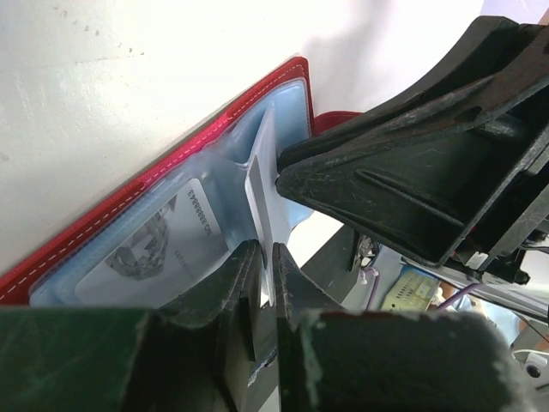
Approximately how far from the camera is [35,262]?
9.3 cm

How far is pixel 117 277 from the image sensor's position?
11.0cm

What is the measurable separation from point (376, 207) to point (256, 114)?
0.222 ft

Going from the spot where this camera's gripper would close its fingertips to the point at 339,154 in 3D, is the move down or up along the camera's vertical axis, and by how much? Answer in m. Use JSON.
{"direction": "up", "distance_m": 0.040}

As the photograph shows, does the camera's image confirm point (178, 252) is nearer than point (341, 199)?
Yes

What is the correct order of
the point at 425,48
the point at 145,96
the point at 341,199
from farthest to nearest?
the point at 425,48 → the point at 341,199 → the point at 145,96

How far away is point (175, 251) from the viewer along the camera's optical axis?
0.13 m

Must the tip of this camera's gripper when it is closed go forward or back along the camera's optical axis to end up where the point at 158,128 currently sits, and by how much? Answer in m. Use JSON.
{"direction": "back", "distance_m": 0.036}

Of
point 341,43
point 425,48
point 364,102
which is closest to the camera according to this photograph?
point 341,43

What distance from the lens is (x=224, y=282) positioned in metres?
0.09

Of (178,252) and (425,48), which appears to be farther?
(425,48)

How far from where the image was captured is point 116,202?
0.350 feet

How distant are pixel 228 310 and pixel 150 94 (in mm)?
74

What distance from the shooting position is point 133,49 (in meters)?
0.10

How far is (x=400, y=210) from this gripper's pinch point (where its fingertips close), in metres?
0.06

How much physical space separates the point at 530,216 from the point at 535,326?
2.455 feet

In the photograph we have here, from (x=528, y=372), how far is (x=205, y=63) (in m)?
0.92

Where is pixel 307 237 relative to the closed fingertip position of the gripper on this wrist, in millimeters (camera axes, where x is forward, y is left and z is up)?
(109, -27, -5)

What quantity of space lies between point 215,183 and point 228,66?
46mm

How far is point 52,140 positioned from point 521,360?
940 millimetres

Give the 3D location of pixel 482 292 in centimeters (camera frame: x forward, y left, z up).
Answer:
(65.3, -40.2, -16.3)

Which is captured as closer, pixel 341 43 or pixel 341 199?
pixel 341 199

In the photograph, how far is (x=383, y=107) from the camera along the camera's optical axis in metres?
0.16

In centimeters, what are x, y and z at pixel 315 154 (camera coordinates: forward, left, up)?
(16.7, -1.8, 2.7)

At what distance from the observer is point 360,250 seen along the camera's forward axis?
37.5 cm

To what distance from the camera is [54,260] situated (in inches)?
3.80

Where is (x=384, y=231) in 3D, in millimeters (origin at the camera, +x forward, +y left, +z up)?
(156, -50, -10)
